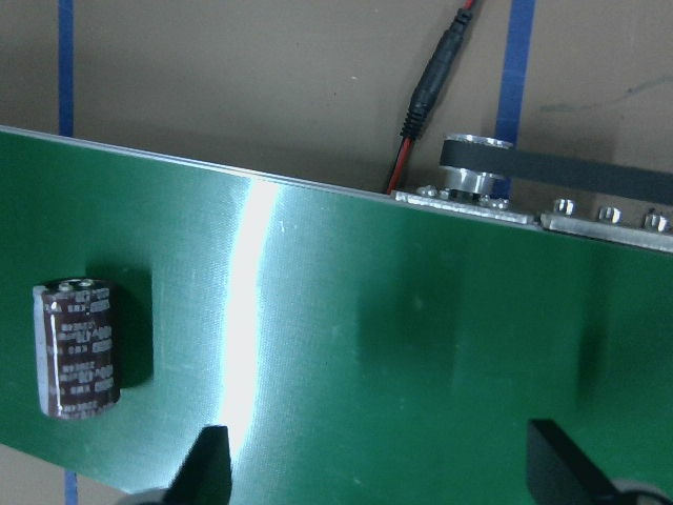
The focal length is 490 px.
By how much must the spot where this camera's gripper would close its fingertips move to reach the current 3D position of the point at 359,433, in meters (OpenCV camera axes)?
(-0.005, 0.011, 0.027)

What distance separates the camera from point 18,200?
215 millimetres

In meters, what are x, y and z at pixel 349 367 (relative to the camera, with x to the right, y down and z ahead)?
(0.003, 0.045, 0.185)

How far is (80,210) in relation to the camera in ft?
0.681

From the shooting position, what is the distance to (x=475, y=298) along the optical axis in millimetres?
169

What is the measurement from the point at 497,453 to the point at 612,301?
0.221ft

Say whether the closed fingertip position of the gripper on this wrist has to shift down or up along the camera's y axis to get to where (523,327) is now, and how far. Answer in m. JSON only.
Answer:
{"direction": "up", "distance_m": 0.033}

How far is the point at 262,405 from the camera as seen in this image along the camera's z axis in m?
0.196

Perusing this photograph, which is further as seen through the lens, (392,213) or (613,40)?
(613,40)

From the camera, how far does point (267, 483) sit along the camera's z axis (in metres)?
0.200

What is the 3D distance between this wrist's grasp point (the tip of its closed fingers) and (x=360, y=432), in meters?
0.030

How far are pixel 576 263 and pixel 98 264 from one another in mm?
188

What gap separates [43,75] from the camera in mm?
280

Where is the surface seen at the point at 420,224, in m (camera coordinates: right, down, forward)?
(0.027, -0.009, 0.170)

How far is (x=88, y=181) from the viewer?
0.204 metres

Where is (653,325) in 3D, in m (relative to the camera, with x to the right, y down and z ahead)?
(0.100, 0.025, 0.156)

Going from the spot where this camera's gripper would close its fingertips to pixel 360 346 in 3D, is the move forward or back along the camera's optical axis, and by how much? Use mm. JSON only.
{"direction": "forward", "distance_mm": 23}

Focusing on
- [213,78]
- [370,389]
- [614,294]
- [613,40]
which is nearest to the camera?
[614,294]

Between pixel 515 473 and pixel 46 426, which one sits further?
pixel 46 426

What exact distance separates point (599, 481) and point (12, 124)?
340mm

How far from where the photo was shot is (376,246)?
0.175 m

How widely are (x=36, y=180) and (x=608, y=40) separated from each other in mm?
254

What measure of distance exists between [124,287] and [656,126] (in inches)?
9.32

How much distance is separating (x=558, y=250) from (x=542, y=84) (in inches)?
3.71

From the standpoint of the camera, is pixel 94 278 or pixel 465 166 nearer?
pixel 465 166

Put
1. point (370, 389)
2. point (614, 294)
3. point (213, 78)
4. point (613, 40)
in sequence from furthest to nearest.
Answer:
point (213, 78)
point (613, 40)
point (370, 389)
point (614, 294)

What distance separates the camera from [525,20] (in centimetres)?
21.4
